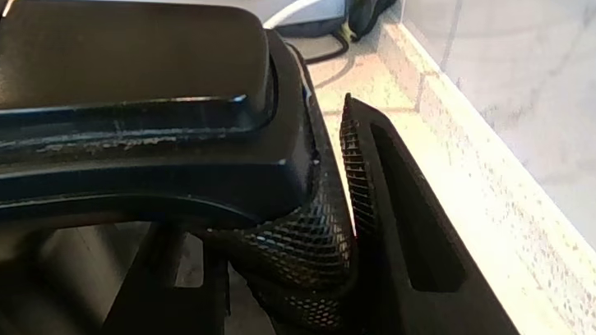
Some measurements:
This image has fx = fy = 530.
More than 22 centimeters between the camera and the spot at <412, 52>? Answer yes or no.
yes
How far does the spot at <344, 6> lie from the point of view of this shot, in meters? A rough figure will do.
around 0.60 meters
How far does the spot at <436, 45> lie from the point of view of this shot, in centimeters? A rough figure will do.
around 50 centimeters
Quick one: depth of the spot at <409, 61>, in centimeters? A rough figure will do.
around 54 centimeters
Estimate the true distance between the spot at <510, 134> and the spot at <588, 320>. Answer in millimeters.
around 139 millimeters
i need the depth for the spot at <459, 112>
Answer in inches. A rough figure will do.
around 19 inches
